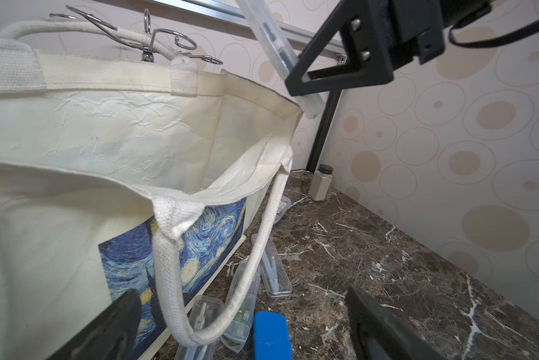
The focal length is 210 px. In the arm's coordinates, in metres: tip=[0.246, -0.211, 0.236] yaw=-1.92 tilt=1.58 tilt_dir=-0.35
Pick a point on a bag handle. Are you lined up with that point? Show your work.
Bag handle: at (20, 28)
Going straight down, the gripper lands: below the image
Error right in the image ≈ -0.239 m
Error up in the image ≈ 0.185 m
Image right, in the arm's axes = (cos(yaw), sin(yaw)) = (cos(-1.92), sin(-1.92)) = (-0.342, -0.940)
Image up, in the arm's axes = (-sin(yaw), cos(yaw)) = (0.940, -0.342)
Move = error right × image right + error up × image up = -0.239 × (-0.342, -0.940) + 0.185 × (0.940, -0.342) = (0.256, 0.161) m
New position = tip + move = (0.246, -0.211) + (0.256, 0.161) = (0.502, -0.050) m
Length of the move = √(0.256² + 0.161²) = 0.302 m
Lined up (within 0.02 m)? 0.302 ≥ 0.02, so no
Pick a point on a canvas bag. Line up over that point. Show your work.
Canvas bag: at (91, 144)
Going straight down, the gripper lands: below the image
Error right in the image ≈ -0.172 m
Error up in the image ≈ 0.164 m
Image right, in the arm's axes = (cos(yaw), sin(yaw)) = (cos(-1.92), sin(-1.92)) = (-0.342, -0.940)
Image up, in the arm's axes = (-sin(yaw), cos(yaw)) = (0.940, -0.342)
Move = error right × image right + error up × image up = -0.172 × (-0.342, -0.940) + 0.164 × (0.940, -0.342) = (0.213, 0.106) m
New position = tip + move = (0.246, -0.211) + (0.213, 0.106) = (0.459, -0.105) m
Length of the move = √(0.213² + 0.106²) = 0.238 m
Lined up before the move (within 0.02 m)? 0.238 ≥ 0.02, so no
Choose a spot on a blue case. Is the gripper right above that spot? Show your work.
Blue case: at (273, 349)
Going straight down, the gripper lands: below the image
Error right in the image ≈ 0.077 m
Error up in the image ≈ 0.091 m
Image right, in the arm's axes = (cos(yaw), sin(yaw)) = (cos(-1.92), sin(-1.92)) = (-0.342, -0.940)
Image up, in the arm's axes = (-sin(yaw), cos(yaw)) = (0.940, -0.342)
Move = error right × image right + error up × image up = 0.077 × (-0.342, -0.940) + 0.091 × (0.940, -0.342) = (0.059, -0.104) m
New position = tip + move = (0.246, -0.211) + (0.059, -0.104) = (0.305, -0.315) m
Length of the move = √(0.059² + (-0.104)²) = 0.120 m
Lined up (within 0.02 m)? 0.120 ≥ 0.02, so no
